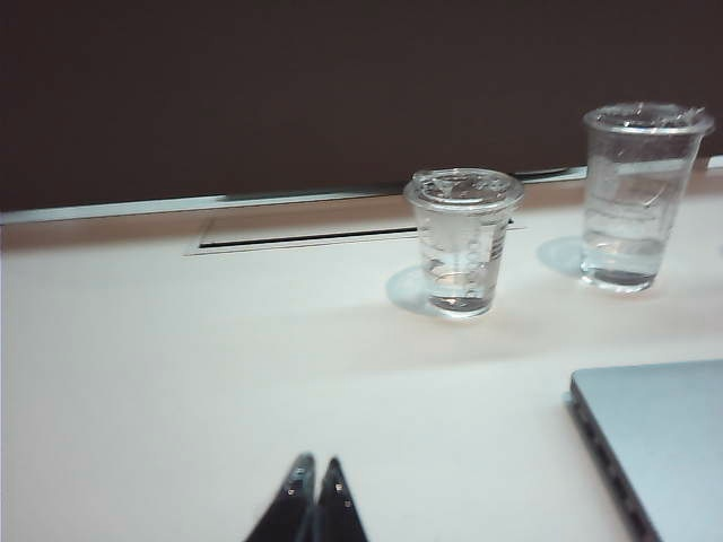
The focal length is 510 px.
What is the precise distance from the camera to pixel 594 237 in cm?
46.5

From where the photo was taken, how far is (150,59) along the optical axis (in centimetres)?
64.8

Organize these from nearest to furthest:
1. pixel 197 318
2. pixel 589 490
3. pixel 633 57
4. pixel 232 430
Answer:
1. pixel 589 490
2. pixel 232 430
3. pixel 197 318
4. pixel 633 57

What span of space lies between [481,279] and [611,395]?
0.143 meters

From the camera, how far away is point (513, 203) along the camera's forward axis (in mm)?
401

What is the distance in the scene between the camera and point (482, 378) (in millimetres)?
374

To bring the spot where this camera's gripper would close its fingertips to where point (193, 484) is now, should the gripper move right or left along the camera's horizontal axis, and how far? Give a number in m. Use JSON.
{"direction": "left", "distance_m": 0.095}

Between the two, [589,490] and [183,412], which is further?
[183,412]

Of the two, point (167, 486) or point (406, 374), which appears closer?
point (167, 486)

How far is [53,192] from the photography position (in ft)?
2.398

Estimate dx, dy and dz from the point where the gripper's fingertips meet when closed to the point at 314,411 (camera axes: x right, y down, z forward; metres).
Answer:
(-0.030, 0.058, 0.258)

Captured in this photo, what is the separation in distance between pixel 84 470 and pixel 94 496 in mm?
26

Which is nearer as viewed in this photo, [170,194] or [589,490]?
[589,490]

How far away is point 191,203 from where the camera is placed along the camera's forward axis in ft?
2.447

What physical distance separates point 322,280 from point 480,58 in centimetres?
36.8

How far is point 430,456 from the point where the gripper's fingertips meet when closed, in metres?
0.234

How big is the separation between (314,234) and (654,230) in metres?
0.370

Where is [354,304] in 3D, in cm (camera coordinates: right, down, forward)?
(-1.6, 3.0, 48.0)

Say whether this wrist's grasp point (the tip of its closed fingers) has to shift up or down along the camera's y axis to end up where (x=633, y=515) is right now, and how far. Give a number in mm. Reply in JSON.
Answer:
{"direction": "down", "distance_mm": 85}

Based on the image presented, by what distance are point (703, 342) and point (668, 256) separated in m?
0.155

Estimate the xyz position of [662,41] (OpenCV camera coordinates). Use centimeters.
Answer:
(37.4, -29.7, 65.9)

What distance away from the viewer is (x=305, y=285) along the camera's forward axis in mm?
521

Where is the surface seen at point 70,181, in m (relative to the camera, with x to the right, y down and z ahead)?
(-0.422, -0.128, 0.724)

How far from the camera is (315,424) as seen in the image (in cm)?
34.2

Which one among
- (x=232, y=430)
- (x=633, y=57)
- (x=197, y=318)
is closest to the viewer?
(x=232, y=430)

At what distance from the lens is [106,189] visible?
0.733 metres

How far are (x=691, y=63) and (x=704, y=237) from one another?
26.8cm
